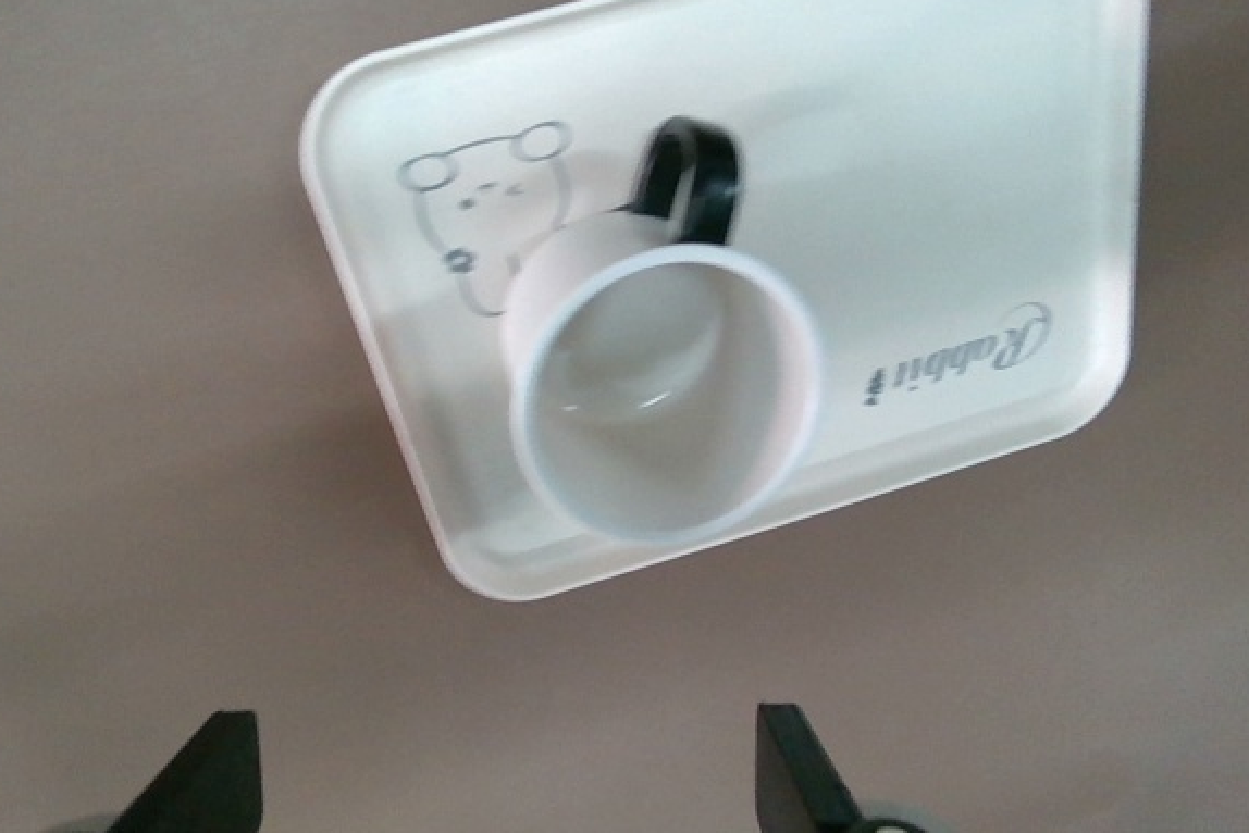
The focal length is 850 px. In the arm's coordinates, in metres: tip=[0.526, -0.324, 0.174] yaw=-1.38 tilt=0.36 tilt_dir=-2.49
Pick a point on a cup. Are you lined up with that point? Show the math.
Cup: at (664, 388)
Spot straight below the gripper: (462, 388)
Error right in the picture ≈ 0.081 m
Error up in the picture ≈ -0.007 m
Picture right, in the arm's axes = (cos(yaw), sin(yaw)) = (cos(-1.38), sin(-1.38)) = (0.190, -0.982)
Picture up, in the arm's axes = (-sin(yaw), cos(yaw)) = (0.982, 0.190)
Move = error right × picture right + error up × picture up = 0.081 × (0.190, -0.982) + (-0.007) × (0.982, 0.190) = (0.009, -0.081) m
Goal = tip + move = (0.526, -0.324) + (0.009, -0.081) = (0.535, -0.405) m
Distance to move = √(0.009² + (-0.081)²) = 0.081 m
Lined up (within 0.02 m)? 0.081 ≥ 0.02, so no
